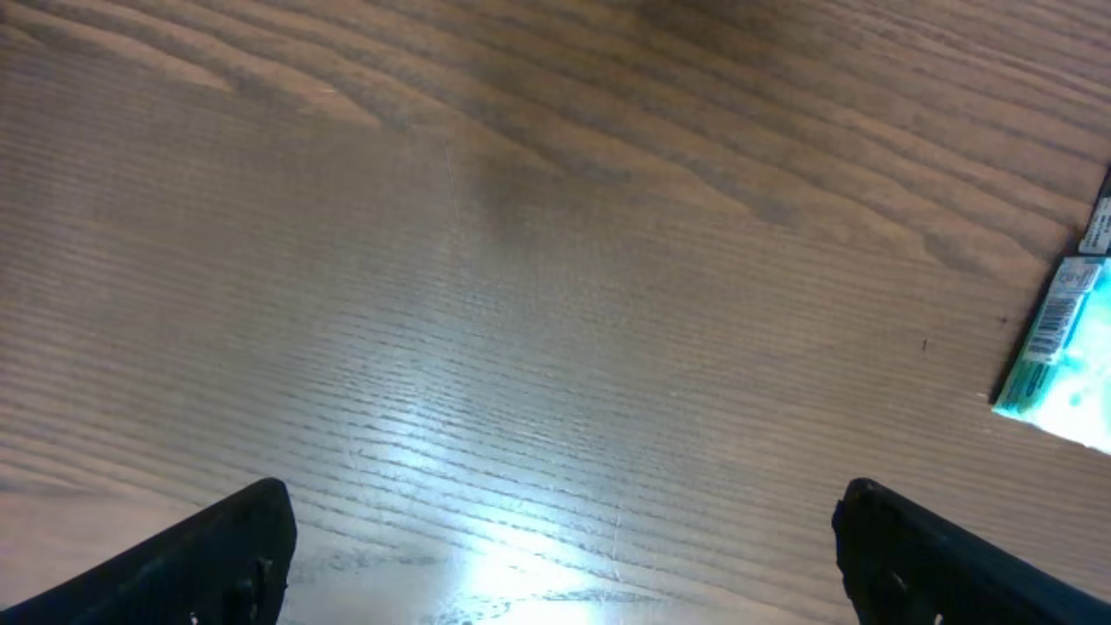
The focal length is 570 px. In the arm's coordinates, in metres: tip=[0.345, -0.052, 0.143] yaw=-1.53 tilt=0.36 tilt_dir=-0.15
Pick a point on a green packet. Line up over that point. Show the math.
Green packet: at (1054, 396)
Where the gripper would land: (533, 353)
Gap right in the picture: about 0.218 m
Gap up in the picture: about -0.014 m
Picture right, in the arm's axes = (cos(yaw), sin(yaw)) = (cos(-1.53), sin(-1.53)) = (0.041, -0.999)
Picture up, in the arm's axes = (-sin(yaw), cos(yaw)) = (0.999, 0.041)
Move = gap right * picture right + gap up * picture up = 0.218 * (0.041, -0.999) + (-0.014) * (0.999, 0.041) = (-0.005, -0.218) m
Target = tip + move = (0.345, -0.052) + (-0.005, -0.218) = (0.340, -0.270) m
Distance to move = sqrt((-0.005)^2 + (-0.218)^2) = 0.218 m
Lined up to begin with (within 0.02 m)? 0.218 >= 0.02, so no
